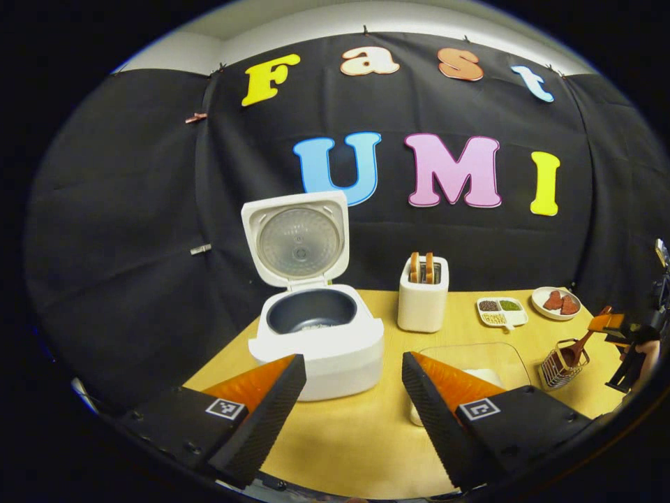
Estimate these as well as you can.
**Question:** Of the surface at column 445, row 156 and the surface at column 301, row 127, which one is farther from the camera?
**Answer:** The surface at column 301, row 127

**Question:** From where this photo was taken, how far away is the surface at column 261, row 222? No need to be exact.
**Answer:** Around 46 centimetres

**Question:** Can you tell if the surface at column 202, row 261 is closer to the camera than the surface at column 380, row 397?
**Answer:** No

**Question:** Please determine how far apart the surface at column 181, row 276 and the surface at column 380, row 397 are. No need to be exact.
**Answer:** Around 88 centimetres

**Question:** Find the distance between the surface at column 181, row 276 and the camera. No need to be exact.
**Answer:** Around 78 centimetres

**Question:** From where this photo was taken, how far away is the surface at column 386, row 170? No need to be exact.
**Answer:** Around 70 centimetres

